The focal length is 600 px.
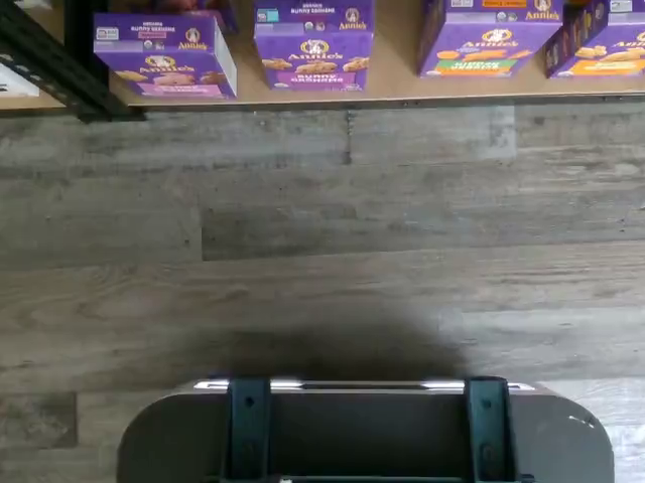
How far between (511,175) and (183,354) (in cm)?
58.6

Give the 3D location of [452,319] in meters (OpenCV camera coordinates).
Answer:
(0.188, 0.105, 0.948)

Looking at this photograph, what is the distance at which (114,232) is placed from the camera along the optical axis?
95.9 cm

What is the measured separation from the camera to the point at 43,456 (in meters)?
0.937

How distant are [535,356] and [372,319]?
25.8 centimetres

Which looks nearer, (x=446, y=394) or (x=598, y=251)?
(x=446, y=394)

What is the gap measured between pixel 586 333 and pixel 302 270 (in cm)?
45.0

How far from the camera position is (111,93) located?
2.780 feet

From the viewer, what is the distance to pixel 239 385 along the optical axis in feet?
1.960

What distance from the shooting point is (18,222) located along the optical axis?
961 millimetres

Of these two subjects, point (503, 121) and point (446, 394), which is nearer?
point (446, 394)

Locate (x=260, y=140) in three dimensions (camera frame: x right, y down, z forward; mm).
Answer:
(-113, -179, 967)

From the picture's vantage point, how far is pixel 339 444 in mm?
603

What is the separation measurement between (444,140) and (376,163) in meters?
0.115

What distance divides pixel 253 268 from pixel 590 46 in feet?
1.840

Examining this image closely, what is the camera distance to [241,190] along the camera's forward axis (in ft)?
3.156

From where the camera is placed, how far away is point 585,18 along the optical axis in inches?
29.64

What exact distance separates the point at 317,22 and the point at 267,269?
1.295 feet

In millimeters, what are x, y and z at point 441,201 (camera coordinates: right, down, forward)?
(175, -80, 960)

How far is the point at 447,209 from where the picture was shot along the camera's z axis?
959 millimetres
